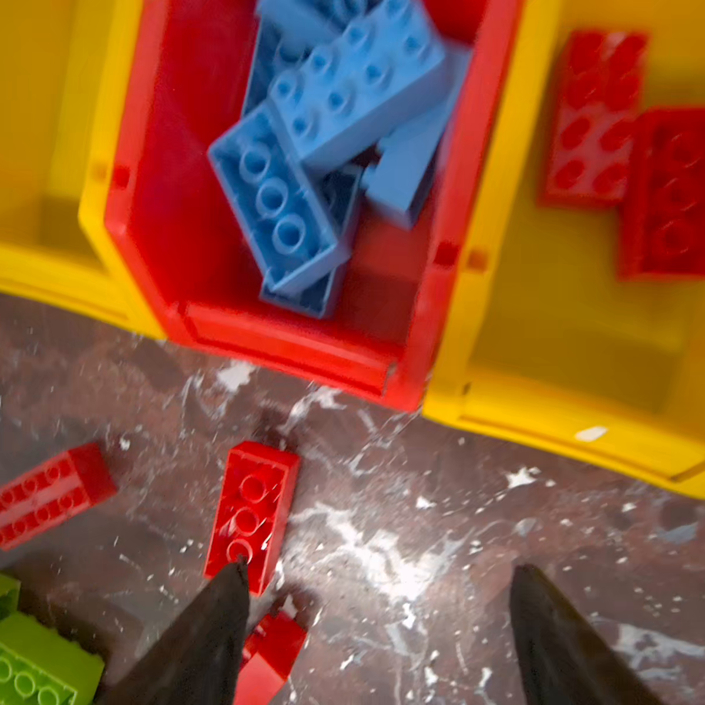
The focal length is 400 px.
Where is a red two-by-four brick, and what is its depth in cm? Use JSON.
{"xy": [598, 84], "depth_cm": 16.2}
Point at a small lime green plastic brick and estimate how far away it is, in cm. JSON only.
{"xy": [30, 667], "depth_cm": 22.4}
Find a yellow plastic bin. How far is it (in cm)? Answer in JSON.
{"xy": [696, 385], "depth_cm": 16.8}
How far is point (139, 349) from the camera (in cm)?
22.5
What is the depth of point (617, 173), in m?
0.16
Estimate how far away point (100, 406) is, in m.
0.23
